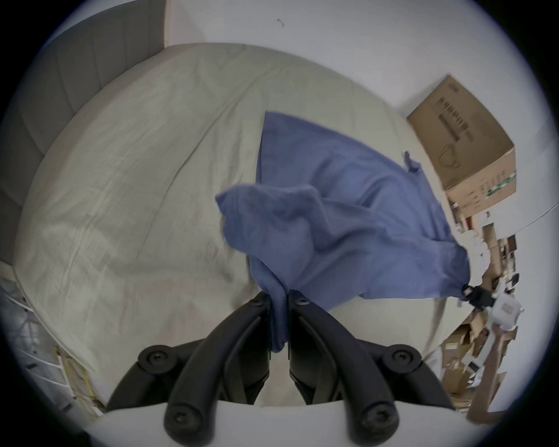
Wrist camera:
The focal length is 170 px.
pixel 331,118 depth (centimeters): 34.3
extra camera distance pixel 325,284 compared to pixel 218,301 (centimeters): 2.7
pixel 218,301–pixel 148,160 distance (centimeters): 21.9
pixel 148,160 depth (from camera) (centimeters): 18.3
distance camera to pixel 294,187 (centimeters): 22.7
